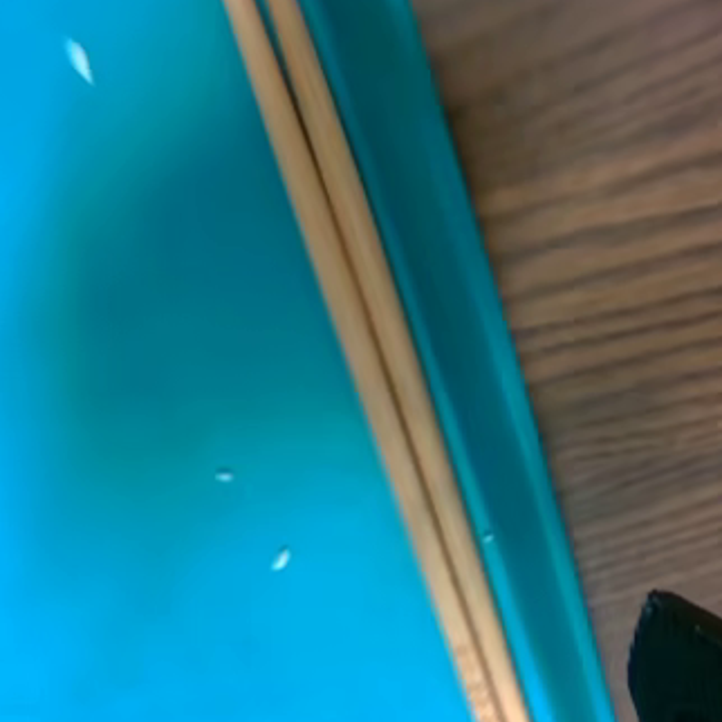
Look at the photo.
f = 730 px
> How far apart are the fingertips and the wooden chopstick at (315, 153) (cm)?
8.7 cm
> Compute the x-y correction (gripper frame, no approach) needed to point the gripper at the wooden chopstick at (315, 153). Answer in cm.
0.6 cm right, then 5.0 cm up
